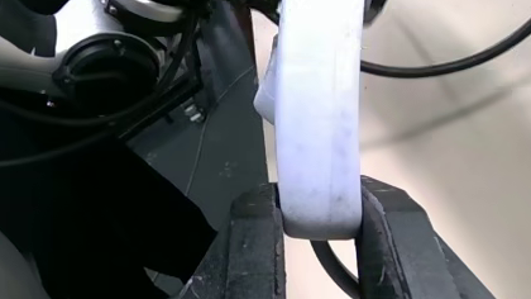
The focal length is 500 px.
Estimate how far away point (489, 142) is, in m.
0.24
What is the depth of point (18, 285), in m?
0.28
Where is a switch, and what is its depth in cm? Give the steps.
Position in the image: (319, 75)
Edges: (274, 73), (359, 77)
Span in the image = sqrt((359 - 274)^2 + (77 - 73)^2) = 85 px
True span: about 1.4 cm
Distance from the camera = focal length * true span / span in the image = 500 * 1.4 / 85 = 8.2 cm
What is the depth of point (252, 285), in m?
0.07
